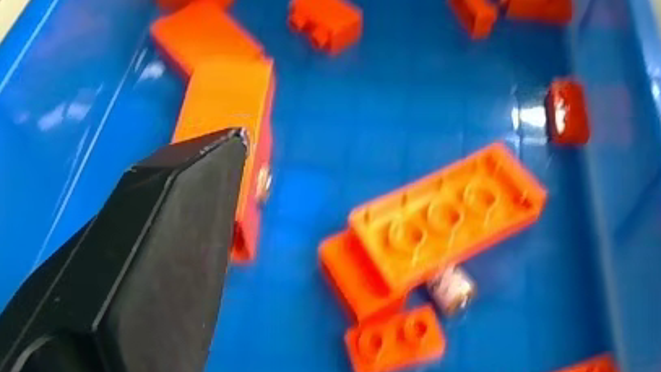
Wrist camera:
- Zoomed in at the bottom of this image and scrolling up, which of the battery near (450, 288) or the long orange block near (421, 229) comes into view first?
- The battery.
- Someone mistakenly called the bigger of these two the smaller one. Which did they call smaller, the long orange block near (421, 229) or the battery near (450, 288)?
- The long orange block.
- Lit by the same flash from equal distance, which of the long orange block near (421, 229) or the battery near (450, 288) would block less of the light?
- The battery.
